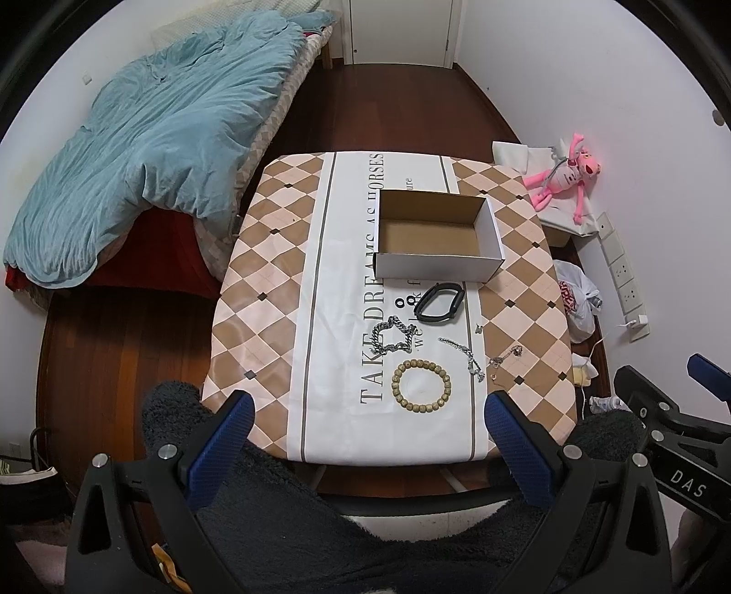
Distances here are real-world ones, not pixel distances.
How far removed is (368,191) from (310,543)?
0.560 metres

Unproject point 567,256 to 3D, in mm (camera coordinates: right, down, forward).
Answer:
(795, -216, 889)

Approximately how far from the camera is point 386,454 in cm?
32.9

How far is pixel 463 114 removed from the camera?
1.352 meters

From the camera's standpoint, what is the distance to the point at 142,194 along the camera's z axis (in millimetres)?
374

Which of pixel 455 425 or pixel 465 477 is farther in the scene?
pixel 465 477

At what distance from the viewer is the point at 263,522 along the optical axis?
9.92 inches

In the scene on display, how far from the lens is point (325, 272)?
1.398ft

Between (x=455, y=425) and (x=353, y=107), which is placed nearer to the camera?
(x=455, y=425)

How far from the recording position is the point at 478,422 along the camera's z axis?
340 mm

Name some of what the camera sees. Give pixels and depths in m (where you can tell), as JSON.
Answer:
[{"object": "empty white cardboard box", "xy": [439, 267], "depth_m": 0.380}, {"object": "small pendant chain", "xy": [498, 361]}, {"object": "black wristband", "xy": [440, 304], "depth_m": 0.404}, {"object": "blue duvet", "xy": [151, 137]}, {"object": "thin silver chain", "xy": [464, 354]}, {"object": "checked tablecloth", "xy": [274, 274], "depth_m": 0.424}]

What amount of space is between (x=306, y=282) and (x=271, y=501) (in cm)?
31.5

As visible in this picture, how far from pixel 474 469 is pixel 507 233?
23.89 inches

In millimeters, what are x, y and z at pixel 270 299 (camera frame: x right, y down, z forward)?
(-147, -18, 409)

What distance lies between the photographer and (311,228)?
45.8 cm

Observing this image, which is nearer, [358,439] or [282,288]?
[358,439]

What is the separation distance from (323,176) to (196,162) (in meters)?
0.255

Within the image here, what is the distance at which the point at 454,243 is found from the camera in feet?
1.448
